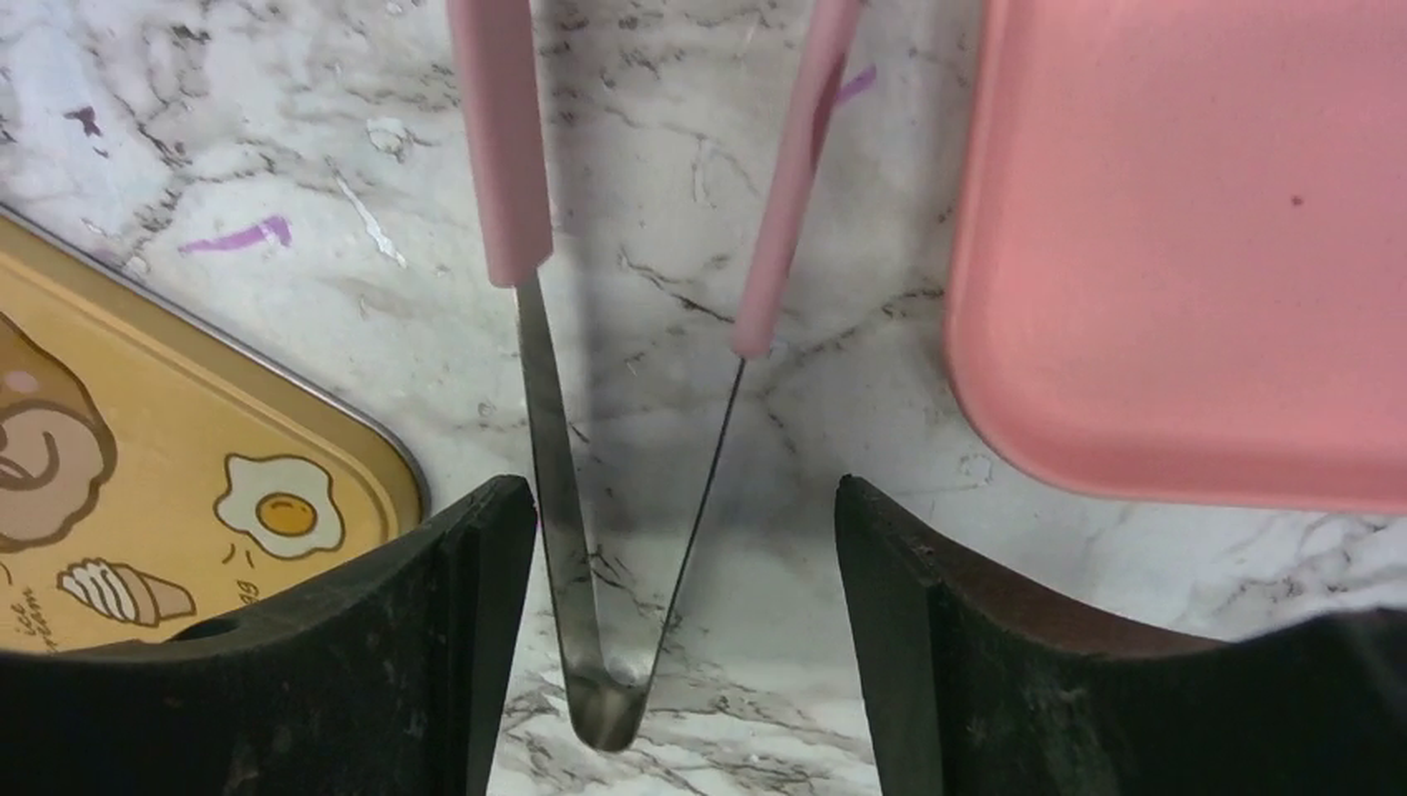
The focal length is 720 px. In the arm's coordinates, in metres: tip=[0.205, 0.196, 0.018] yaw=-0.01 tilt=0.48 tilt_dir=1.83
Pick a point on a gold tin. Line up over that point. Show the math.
Gold tin: at (203, 481)
Spot straight below the gripper: (688, 476)
Error right in the picture ≈ -0.110 m
Error up in the picture ≈ -0.003 m
Picture right, in the arm's axes = (cos(yaw), sin(yaw)) = (cos(-0.01), sin(-0.01)) = (1.000, -0.010)
Picture up, in the arm's axes = (-sin(yaw), cos(yaw)) = (0.010, 1.000)
Move = error right × picture right + error up × picture up = -0.110 × (1.000, -0.010) + (-0.003) × (0.010, 1.000) = (-0.110, -0.002) m
Goal = tip + move = (0.205, 0.196) + (-0.110, -0.002) = (0.095, 0.194) m
Distance to move = √((-0.110)² + (-0.002)²) = 0.110 m
Lined up to begin with (within 0.02 m)? 0.110 ≥ 0.02, so no
